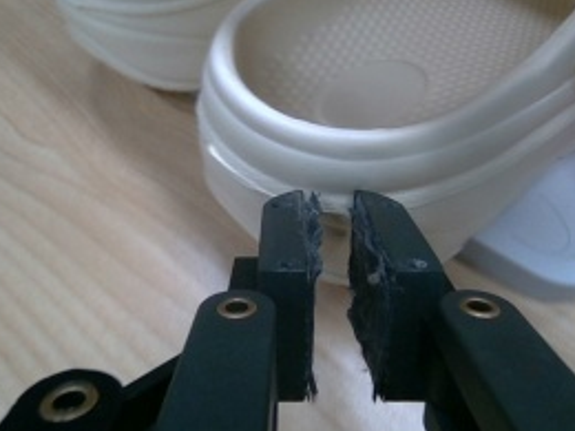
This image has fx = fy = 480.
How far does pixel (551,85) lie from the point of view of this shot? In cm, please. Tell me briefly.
The depth of pixel (551,85) is 9.9 centimeters.
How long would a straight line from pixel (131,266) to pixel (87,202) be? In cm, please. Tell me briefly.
Straight-line distance, pixel (131,266) to pixel (87,202): 3.3 centimeters.
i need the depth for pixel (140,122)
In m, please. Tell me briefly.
The range from the camera to pixel (140,122) is 0.194 meters.
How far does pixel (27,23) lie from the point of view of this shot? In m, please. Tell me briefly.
The depth of pixel (27,23) is 0.231 meters.
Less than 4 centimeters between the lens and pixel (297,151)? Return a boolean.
false
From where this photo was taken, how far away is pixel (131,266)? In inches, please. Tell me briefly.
In camera coordinates, pixel (131,266) has a depth of 6.3 inches.
